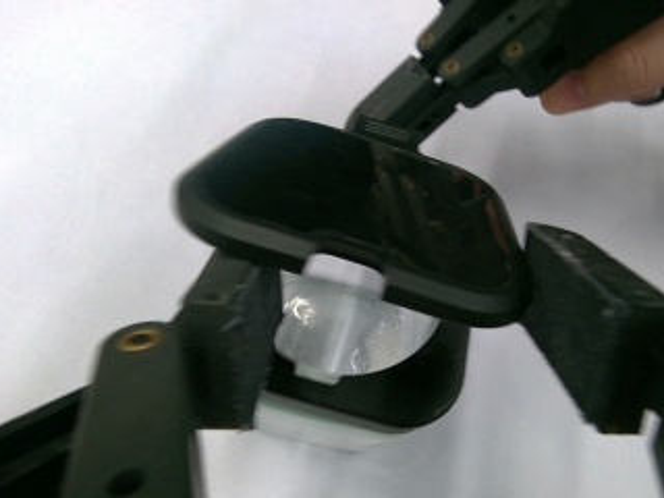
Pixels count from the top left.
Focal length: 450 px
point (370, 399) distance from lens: 11.0 centimetres
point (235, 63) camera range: 27.4 centimetres
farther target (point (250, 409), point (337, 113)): point (337, 113)
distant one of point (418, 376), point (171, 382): point (418, 376)
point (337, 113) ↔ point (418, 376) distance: 18.9 centimetres
